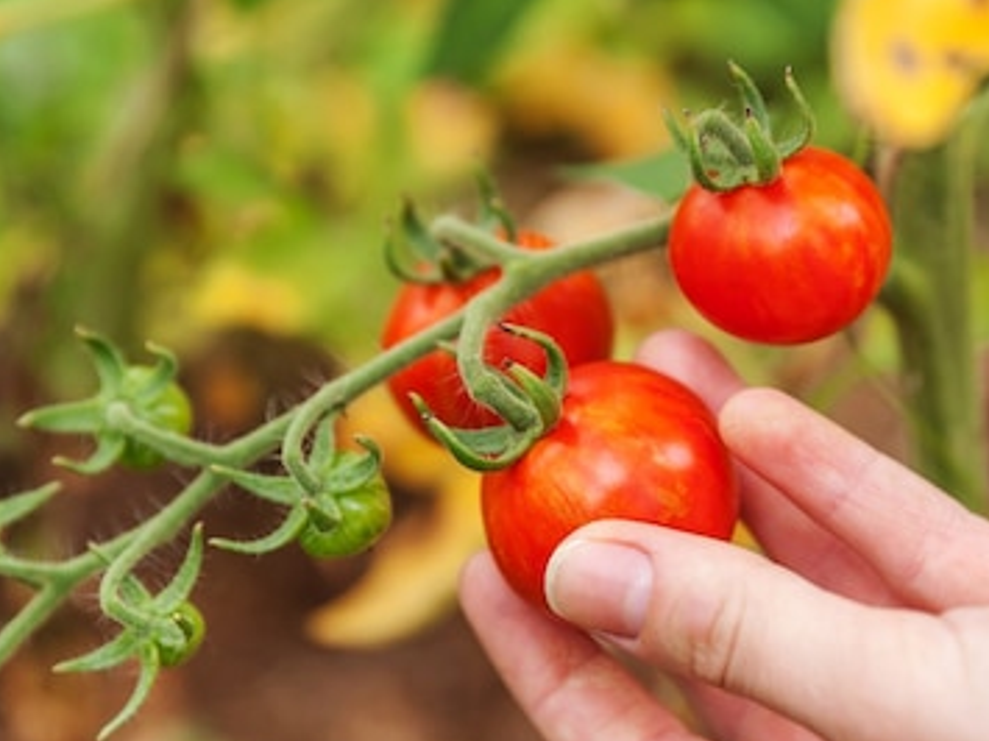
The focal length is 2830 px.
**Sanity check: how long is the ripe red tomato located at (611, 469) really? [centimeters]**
3.7cm

